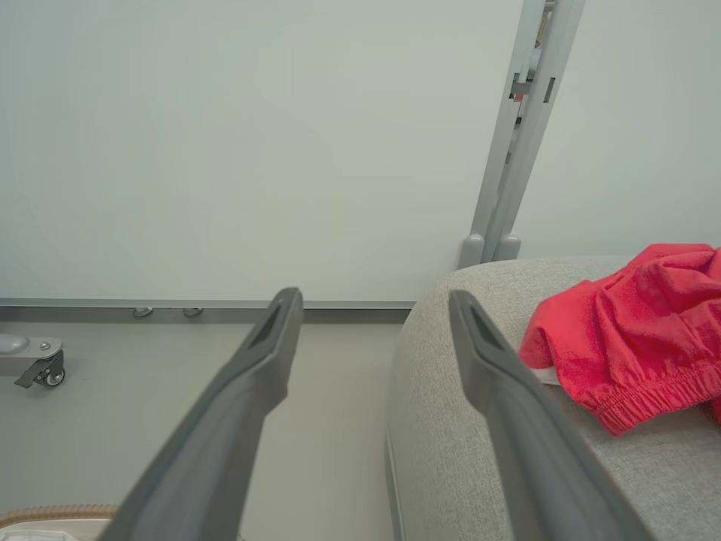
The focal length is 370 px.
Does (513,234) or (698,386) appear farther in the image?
(513,234)

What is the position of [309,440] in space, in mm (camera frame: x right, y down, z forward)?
(-79, 267, 575)

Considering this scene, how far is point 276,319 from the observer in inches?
3.79

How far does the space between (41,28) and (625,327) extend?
0.724 m

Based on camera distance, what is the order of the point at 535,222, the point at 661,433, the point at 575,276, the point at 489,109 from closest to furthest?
the point at 661,433 → the point at 575,276 → the point at 489,109 → the point at 535,222

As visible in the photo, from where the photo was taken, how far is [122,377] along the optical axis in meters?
0.655

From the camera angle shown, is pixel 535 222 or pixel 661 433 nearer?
pixel 661 433

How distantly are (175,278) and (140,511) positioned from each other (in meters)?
0.710

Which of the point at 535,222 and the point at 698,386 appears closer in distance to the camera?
the point at 698,386

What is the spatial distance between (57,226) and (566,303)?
0.762 meters

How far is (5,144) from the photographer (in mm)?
535

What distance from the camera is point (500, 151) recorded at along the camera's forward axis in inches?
23.36

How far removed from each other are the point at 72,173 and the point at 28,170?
0.069 meters

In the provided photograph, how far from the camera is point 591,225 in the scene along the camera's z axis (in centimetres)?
67.4

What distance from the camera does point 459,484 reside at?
0.830 feet

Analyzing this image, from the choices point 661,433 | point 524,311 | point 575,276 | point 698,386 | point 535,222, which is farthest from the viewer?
point 535,222

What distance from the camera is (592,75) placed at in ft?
1.747

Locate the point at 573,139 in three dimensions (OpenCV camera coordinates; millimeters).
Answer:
(344, -212, 584)

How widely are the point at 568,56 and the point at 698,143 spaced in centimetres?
29.4

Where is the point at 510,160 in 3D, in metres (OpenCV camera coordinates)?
(0.248, -0.182, 0.603)

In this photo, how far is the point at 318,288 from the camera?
0.723m

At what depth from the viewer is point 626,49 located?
51.4 centimetres

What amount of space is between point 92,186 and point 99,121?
111 mm
